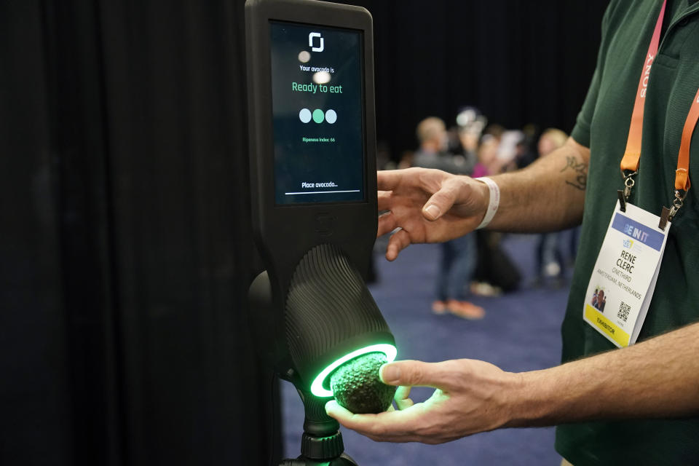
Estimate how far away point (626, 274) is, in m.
0.919
